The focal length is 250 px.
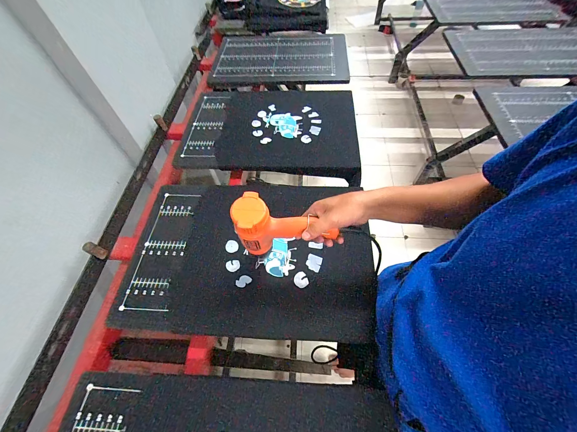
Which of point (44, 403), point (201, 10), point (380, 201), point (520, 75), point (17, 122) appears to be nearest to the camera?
point (380, 201)

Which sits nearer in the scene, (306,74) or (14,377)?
(14,377)

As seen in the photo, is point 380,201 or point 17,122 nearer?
point 380,201

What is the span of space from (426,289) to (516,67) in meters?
1.27

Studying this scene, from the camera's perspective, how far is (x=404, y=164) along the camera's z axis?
2049mm

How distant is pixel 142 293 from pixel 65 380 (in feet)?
0.86

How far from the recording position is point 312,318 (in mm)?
545

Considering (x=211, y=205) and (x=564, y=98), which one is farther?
(x=564, y=98)

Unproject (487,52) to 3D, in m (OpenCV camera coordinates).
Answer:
(0.903, -0.744, 1.142)

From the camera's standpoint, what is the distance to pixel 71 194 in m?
0.75

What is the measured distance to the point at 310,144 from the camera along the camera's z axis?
85.9cm

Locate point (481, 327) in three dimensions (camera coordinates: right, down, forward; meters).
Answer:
(0.292, 0.169, 0.380)

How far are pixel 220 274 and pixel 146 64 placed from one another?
923mm

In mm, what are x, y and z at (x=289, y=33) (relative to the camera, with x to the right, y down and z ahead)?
(3, -927, 1275)

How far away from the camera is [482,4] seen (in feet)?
4.98

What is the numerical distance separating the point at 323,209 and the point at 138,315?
1.565 feet

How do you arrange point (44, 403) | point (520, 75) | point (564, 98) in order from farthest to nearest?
point (520, 75) → point (564, 98) → point (44, 403)

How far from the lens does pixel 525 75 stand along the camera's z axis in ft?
3.49

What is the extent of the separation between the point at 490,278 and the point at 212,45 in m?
1.76

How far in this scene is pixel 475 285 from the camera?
39.1 cm

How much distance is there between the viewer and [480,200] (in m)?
0.37

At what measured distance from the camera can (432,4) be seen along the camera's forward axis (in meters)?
1.48

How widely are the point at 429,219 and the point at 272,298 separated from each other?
359mm
